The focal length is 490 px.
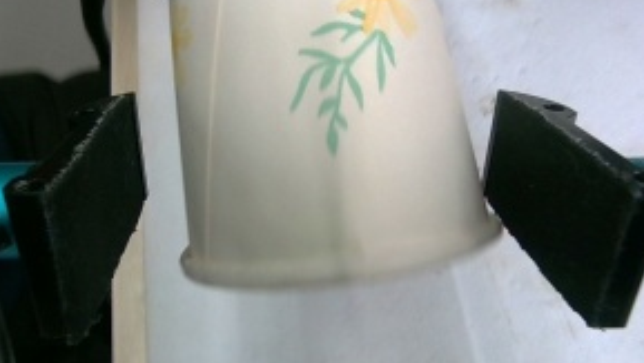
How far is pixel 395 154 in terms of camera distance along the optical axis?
0.318 feet

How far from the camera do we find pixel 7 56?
0.96 m

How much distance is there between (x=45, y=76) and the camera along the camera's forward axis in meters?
0.35

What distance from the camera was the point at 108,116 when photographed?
0.09 metres

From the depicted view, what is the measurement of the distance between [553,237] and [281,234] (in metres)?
0.05

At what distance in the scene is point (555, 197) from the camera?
93 mm

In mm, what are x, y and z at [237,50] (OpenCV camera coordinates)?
(-17, -27, 97)

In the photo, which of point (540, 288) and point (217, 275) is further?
point (540, 288)

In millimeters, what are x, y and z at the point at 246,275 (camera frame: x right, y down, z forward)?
(-15, 19, 97)

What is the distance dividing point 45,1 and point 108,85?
90.4 cm

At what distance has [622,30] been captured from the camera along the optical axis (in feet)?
0.90

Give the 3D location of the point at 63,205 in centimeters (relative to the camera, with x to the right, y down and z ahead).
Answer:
(-4.1, 0.4, 7.3)

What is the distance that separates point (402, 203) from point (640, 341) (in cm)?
16.1

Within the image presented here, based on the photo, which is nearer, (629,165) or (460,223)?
(629,165)

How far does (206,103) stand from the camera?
10.0 centimetres

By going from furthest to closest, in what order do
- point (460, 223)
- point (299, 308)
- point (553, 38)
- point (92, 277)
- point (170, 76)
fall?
1. point (553, 38)
2. point (170, 76)
3. point (299, 308)
4. point (460, 223)
5. point (92, 277)

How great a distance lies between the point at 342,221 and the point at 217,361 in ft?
0.39

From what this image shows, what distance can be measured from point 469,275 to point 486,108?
85mm

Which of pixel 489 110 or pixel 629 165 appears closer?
pixel 629 165

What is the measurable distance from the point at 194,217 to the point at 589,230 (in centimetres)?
7.4

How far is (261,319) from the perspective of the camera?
19.3 cm

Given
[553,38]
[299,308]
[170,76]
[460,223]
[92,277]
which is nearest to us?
[92,277]

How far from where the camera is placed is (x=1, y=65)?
0.95m
